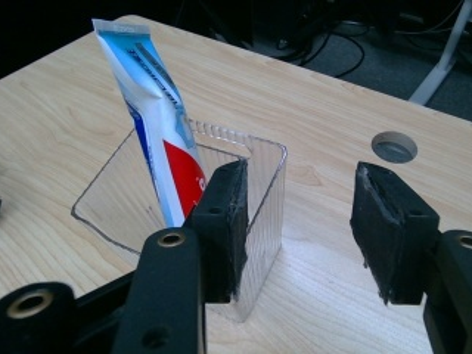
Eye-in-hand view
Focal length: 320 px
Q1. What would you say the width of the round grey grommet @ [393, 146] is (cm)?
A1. Probably around 4.8 centimetres.

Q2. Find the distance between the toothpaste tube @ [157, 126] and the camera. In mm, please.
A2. 196 millimetres, roughly.

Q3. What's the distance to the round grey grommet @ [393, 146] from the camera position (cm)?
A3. Maybe 36.6 centimetres.

